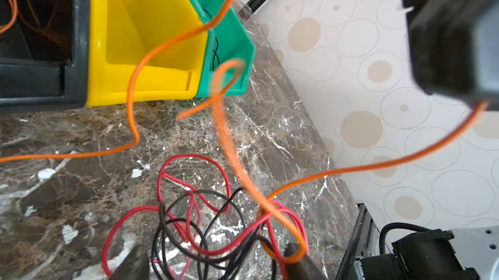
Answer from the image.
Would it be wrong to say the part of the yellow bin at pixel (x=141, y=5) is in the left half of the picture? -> no
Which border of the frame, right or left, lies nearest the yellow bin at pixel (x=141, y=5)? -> left
